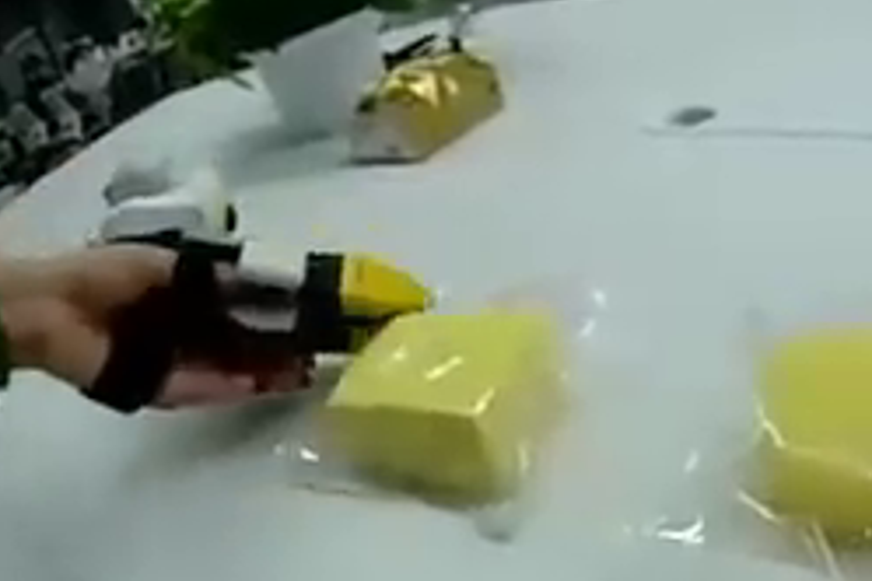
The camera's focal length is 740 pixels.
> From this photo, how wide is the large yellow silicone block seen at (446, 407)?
10.1 cm
